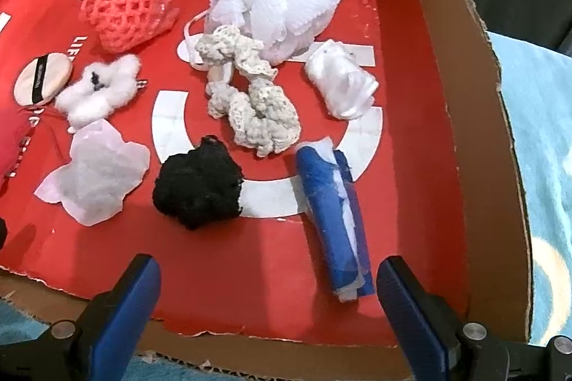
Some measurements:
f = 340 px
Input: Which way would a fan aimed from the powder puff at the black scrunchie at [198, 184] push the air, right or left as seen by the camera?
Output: right
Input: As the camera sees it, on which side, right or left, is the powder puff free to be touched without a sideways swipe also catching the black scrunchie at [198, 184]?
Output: left
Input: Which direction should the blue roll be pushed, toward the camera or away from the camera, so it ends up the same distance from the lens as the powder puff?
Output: away from the camera
